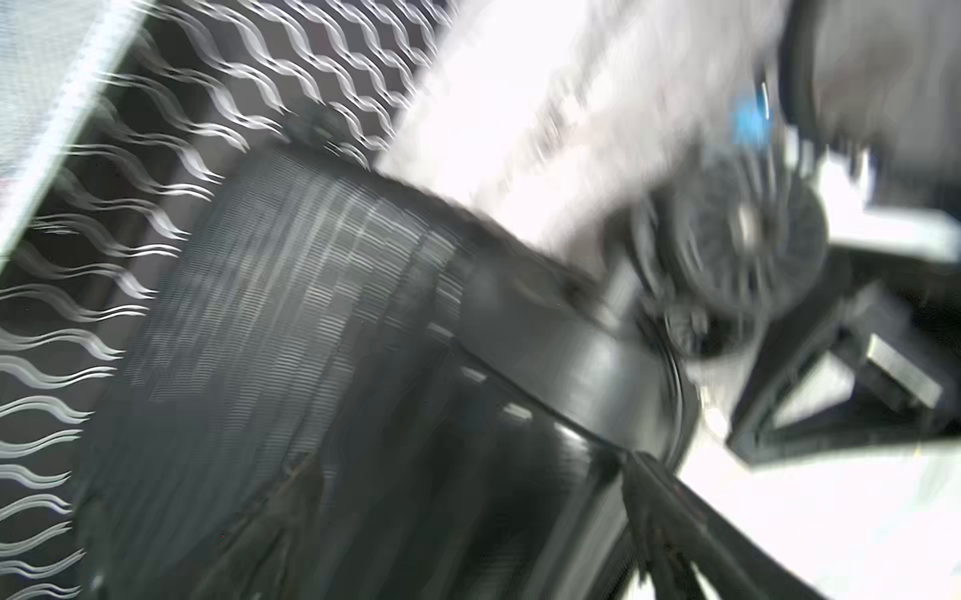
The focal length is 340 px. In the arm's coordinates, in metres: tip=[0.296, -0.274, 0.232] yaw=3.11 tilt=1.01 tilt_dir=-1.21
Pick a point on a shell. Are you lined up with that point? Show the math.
Shell: at (312, 311)
Where the gripper would land if it went straight down: (620, 463)
Gap right in the image: about -0.127 m
Gap up in the image: about 0.079 m
Image right, in the arm's axes = (cos(yaw), sin(yaw)) = (cos(3.11), sin(3.11)) = (-1.000, 0.032)
Image up, in the arm's axes = (-sin(yaw), cos(yaw)) = (-0.032, -1.000)
Move = gap right * image right + gap up * image up = -0.127 * (-1.000, 0.032) + 0.079 * (-0.032, -1.000) = (0.124, -0.083) m
Goal = tip + move = (0.296, -0.274) + (0.124, -0.083) = (0.420, -0.357) m
Length of the move = sqrt(0.124^2 + (-0.083)^2) = 0.149 m
Lined up (within 0.02 m)? 0.149 >= 0.02, so no
